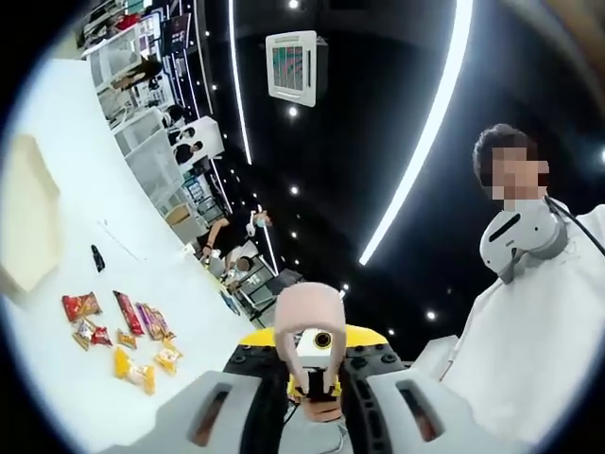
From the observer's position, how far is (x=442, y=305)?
2478mm

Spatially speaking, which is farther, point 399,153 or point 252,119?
point 252,119

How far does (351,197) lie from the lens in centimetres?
288.3

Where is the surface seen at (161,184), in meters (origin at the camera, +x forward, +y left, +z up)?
(0.942, 0.890, 0.285)

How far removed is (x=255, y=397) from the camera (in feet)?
0.144

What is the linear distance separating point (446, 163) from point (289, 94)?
1967 mm

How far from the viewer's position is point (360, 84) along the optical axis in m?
1.680

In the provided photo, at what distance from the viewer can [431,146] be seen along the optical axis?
1.265 meters

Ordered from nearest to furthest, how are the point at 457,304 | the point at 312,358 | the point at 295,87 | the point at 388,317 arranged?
the point at 312,358, the point at 295,87, the point at 457,304, the point at 388,317

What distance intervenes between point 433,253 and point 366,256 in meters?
1.024

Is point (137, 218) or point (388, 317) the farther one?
point (388, 317)

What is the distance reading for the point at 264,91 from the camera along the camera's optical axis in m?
2.734

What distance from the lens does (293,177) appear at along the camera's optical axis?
11.898ft

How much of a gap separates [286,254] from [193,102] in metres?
5.573

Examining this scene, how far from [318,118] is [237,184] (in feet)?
11.196

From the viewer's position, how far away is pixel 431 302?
8.676ft

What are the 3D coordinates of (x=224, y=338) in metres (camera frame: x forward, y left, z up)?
(0.713, 0.358, -0.456)

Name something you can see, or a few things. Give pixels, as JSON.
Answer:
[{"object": "white table", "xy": [113, 189]}, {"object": "beige open container", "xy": [28, 218]}]
